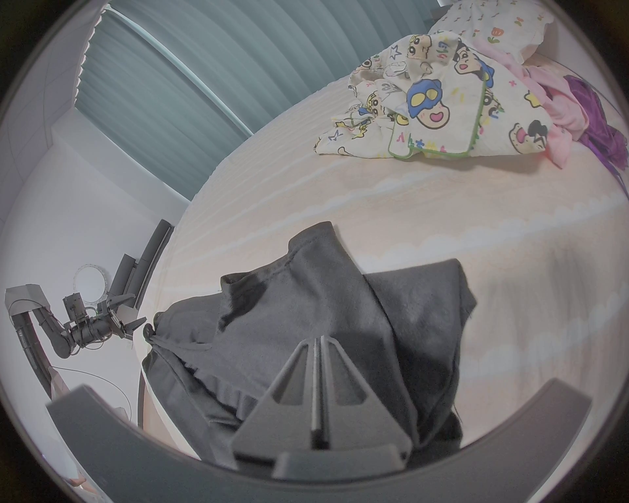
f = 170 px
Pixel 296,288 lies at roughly 13.4 cm from the camera.
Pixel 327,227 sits 14.5 cm from the camera.
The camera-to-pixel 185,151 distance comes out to 139.5 cm.
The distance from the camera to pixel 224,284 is 15.5 cm.
